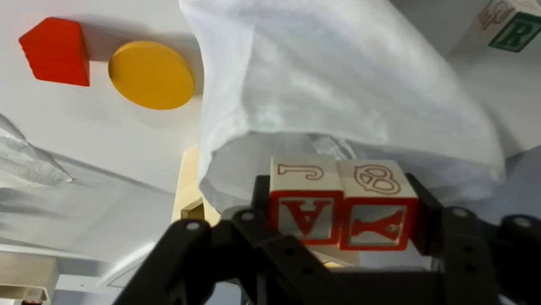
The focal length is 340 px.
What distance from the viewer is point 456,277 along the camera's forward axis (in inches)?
3.25

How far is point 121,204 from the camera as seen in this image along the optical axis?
52.2 centimetres

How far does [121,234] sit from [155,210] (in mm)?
129

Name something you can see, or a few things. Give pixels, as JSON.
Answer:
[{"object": "carrier bag", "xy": [307, 89]}]

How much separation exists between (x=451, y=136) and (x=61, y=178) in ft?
1.539

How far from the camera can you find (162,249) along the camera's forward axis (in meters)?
0.103

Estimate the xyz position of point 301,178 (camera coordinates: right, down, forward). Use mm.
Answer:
(13, 11, 140)

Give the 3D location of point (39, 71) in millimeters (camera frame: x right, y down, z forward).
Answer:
(-181, -64, 268)

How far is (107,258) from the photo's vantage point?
2.340 ft

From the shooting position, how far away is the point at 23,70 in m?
0.308

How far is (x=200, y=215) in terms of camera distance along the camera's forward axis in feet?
1.120

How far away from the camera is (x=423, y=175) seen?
169 millimetres

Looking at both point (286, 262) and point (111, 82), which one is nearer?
point (286, 262)

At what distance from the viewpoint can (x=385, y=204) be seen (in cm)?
13.6

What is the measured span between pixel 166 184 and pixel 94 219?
0.596ft

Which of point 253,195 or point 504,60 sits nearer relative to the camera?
point 253,195

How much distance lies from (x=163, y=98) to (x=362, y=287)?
26.7 cm

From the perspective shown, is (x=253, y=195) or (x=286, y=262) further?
(x=253, y=195)
